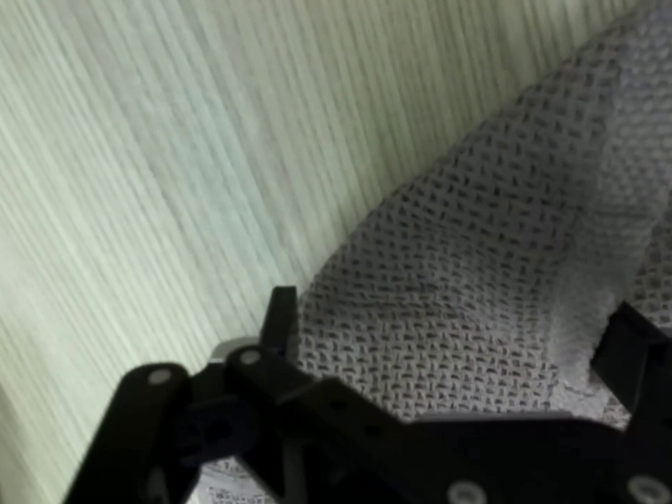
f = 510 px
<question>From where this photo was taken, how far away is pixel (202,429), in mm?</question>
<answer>107 mm</answer>
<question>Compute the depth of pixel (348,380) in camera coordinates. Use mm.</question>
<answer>173 mm</answer>
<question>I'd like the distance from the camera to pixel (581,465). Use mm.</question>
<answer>81 mm</answer>
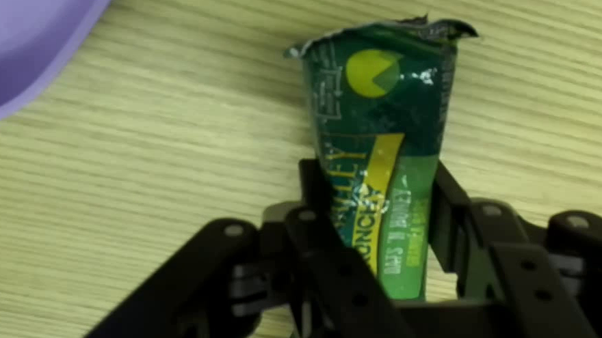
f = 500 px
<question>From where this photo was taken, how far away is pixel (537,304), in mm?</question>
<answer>87 mm</answer>
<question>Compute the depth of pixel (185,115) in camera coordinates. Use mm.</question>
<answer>186 mm</answer>
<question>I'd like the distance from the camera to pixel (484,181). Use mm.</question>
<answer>203 mm</answer>
